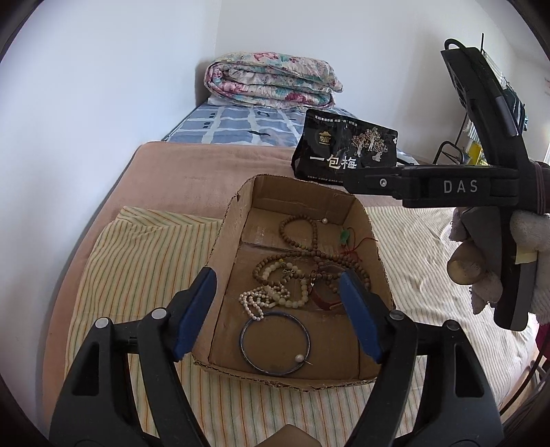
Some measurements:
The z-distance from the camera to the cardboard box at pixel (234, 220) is 25 centimetres.
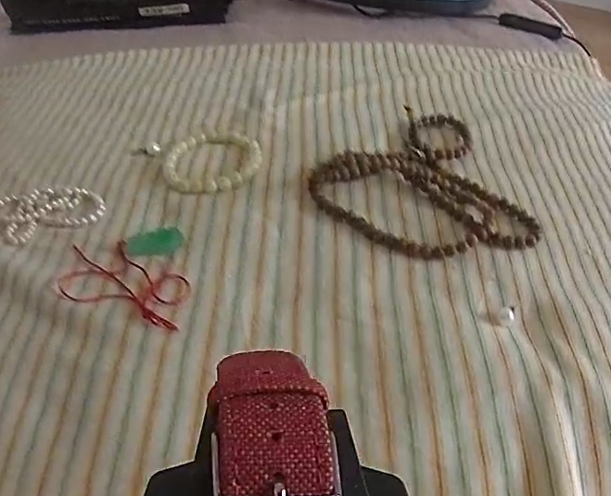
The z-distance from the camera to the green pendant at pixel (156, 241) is 29 centimetres.
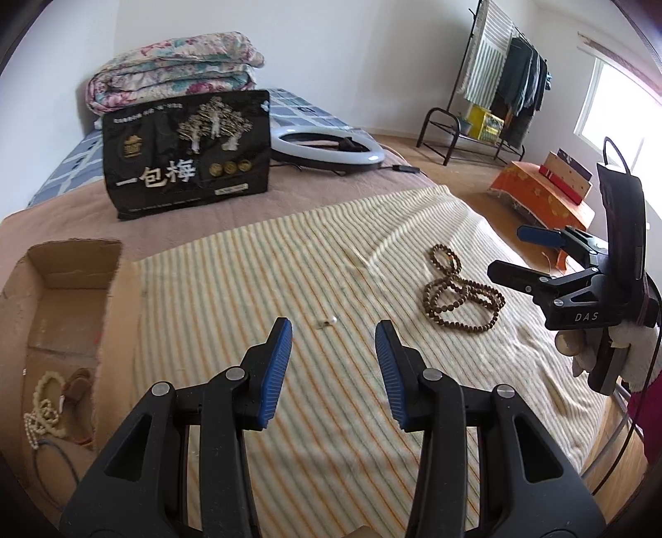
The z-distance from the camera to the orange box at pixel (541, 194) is 111 centimetres.
